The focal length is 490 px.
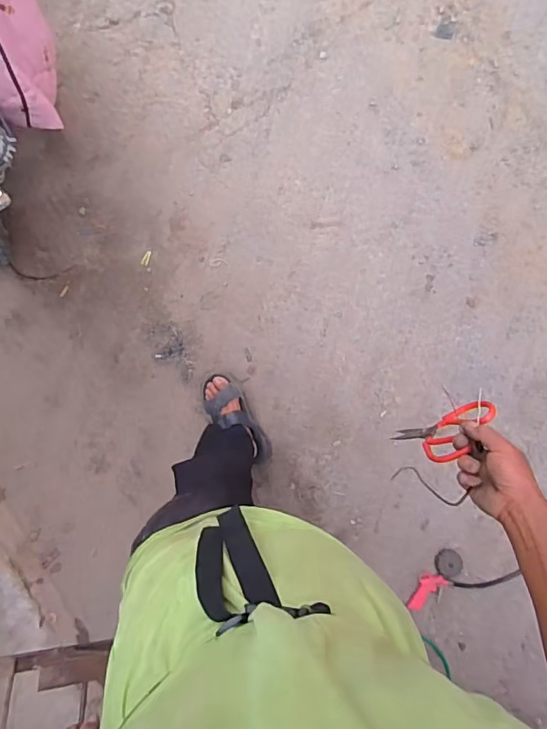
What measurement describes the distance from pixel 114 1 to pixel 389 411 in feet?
5.106

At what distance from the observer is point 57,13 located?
1527mm

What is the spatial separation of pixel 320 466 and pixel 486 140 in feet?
3.692

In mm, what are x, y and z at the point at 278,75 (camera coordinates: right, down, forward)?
(14, -902, 1539)

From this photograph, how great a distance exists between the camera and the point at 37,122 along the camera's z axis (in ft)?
4.437

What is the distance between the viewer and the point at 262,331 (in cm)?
146.1

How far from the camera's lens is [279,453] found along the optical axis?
1447 mm

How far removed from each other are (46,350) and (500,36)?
1.716 m

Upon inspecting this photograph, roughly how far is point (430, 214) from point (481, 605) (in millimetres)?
1182

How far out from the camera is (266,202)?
58.69 inches

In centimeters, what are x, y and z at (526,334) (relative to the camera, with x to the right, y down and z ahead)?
(76.3, -8.9, 148.6)

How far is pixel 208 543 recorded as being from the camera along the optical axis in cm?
57.0

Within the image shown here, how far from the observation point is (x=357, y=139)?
59.86 inches

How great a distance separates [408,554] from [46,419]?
1.138 m

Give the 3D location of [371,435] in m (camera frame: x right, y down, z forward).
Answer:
(0.294, 0.213, 1.476)

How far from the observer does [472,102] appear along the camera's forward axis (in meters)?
1.533

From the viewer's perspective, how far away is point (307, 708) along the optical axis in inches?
10.85

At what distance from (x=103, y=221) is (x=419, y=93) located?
1.048m
